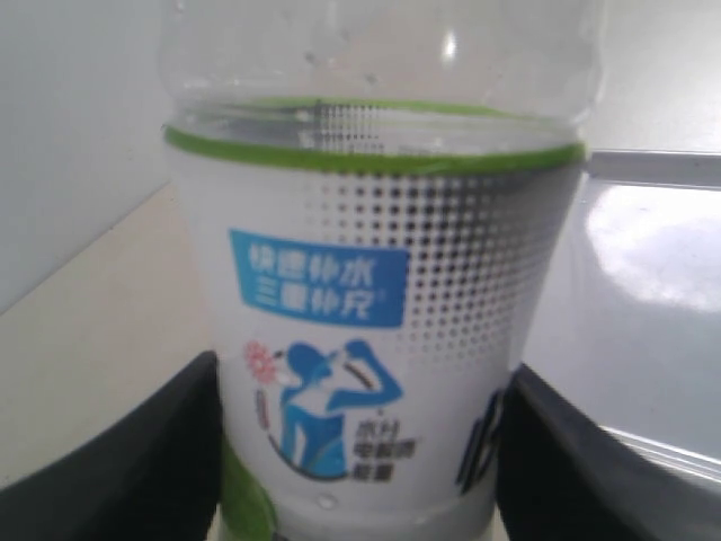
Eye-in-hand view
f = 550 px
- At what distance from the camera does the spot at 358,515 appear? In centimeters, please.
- about 8.3 cm
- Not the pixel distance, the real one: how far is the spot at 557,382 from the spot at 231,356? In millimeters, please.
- about 174 mm
